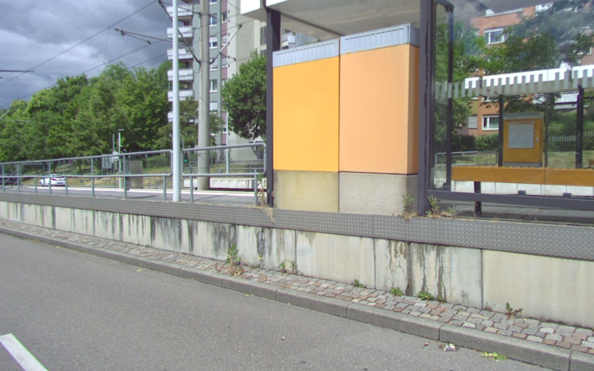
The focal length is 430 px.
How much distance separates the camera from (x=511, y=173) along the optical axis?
4.08 m

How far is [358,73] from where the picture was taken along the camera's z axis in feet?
15.9

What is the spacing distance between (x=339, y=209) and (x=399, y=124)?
4.01ft

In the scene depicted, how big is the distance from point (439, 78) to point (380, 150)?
961mm

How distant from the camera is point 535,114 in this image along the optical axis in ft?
43.2

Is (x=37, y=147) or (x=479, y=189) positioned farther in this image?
(x=37, y=147)

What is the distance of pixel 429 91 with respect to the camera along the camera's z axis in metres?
4.46

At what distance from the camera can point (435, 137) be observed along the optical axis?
4.47 m

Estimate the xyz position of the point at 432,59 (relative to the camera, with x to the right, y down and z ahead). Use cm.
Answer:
(142, -128, 445)

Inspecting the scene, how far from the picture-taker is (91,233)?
9.64 m

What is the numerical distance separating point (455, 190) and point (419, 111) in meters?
0.87

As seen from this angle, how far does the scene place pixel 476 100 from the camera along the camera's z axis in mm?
4242

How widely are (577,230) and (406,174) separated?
1626 millimetres

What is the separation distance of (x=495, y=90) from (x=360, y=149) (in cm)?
155

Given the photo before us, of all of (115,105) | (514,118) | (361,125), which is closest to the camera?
(514,118)

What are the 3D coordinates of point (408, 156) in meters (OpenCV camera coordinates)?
(1.18, -0.30, 4.55)

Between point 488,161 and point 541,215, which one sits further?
point 488,161

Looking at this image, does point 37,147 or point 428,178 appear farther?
point 37,147

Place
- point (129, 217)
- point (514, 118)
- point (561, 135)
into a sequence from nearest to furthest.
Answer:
point (514, 118) < point (129, 217) < point (561, 135)

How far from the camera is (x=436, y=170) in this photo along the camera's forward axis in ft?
15.0

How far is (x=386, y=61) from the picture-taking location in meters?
4.68

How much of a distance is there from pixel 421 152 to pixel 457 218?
781 mm

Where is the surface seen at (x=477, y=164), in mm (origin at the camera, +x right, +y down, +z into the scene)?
(1807, -201, 4281)
